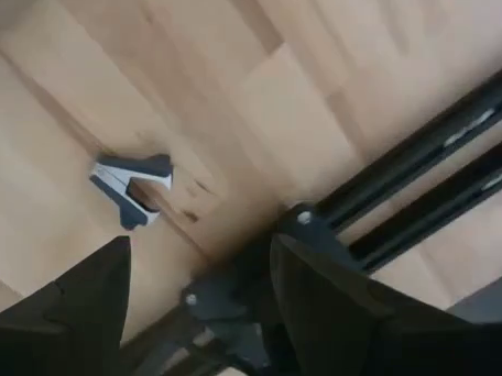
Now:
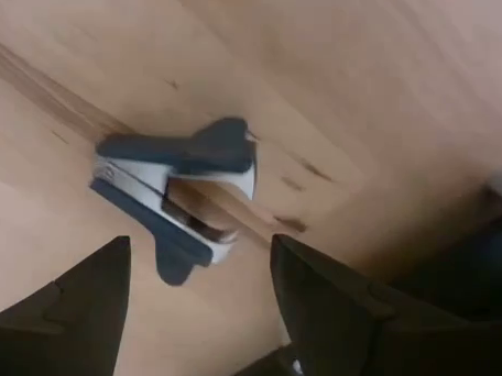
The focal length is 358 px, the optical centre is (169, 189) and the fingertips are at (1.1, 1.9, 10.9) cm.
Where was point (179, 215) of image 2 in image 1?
[134, 199]
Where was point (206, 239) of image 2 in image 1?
[145, 211]
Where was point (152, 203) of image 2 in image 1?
[121, 191]
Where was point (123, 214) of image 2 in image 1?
[104, 195]
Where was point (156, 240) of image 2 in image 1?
[120, 209]
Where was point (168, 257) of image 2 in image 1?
[126, 218]
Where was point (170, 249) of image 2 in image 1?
[127, 214]
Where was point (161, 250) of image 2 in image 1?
[122, 214]
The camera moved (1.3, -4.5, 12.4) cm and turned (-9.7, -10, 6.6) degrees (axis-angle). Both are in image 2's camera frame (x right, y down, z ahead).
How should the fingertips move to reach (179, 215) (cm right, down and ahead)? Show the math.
In image 1: (134, 199)
Lens distortion: small
Corrected for the turn = (134, 199) rotated by (9.7, 10, -6.6) degrees = (194, 138)
Shift in y = 138 − 215 = -77 px
Pixels from centre = 138 − 189 = -51 px
Depth = (focal length × move down − pixels from centre × move ahead) ÷ shift = (358 × (-4.5) − (-51) × 12.4) ÷ (-77) = (-1611 − (-632.4)) ÷ (-77) = -978.6 ÷ (-77) = 12.7 cm
Right of the camera = (x − centre x) × depth ÷ focal length = (179 − 169) × 12.7 ÷ 358 = 0.4 cm
Down from the camera = (y − centre y) × depth ÷ focal length = (215 − 189) × 12.7 ÷ 358 = 0.9 cm
Offset = (right, down, depth) − fingertips = (0.4, 0.9, 12.7) − (1.1, 1.9, 10.9) = (-0.7, -1.0, 1.8) cm
Between the fingers? no
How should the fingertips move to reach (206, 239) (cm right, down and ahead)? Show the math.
In image 1: (145, 211)
Lens distortion: small
Corrected for the turn = (145, 211) rotated by (9.7, 10, -6.6) degrees = (207, 149)
Shift in y = 149 − 239 = -90 px
Pixels from centre = 149 − 189 = -40 px
Depth = (focal length × move down − pixels from centre × move ahead) ÷ shift = (358 × (-4.5) − (-40) × 12.4) ÷ (-90) = (-1611 − (-496)) ÷ (-90) = -1115 ÷ (-90) = 12.4 cm
Right of the camera = (x − centre x) × depth ÷ focal length = (206 − 169) × 12.4 ÷ 358 = 1.3 cm
Down from the camera = (y − centre y) × depth ÷ focal length = (239 − 189) × 12.4 ÷ 358 = 1.7 cm
Offset = (right, down, depth) − fingertips = (1.3, 1.7, 12.4) − (1.1, 1.9, 10.9) = (0.2, -0.2, 1.5) cm
Between the fingers? maybe
